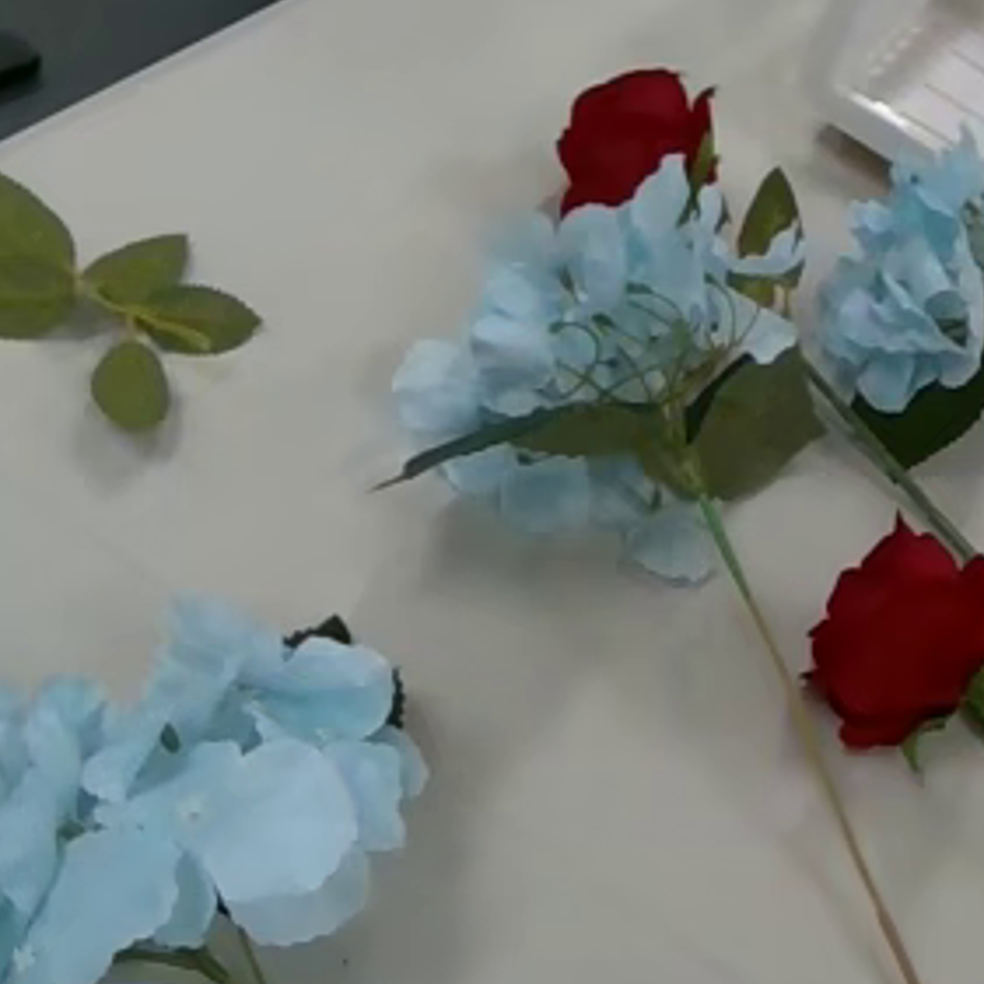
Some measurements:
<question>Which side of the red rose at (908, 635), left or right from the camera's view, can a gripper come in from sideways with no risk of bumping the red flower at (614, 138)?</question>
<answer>right</answer>
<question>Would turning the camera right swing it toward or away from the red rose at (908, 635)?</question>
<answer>toward</answer>
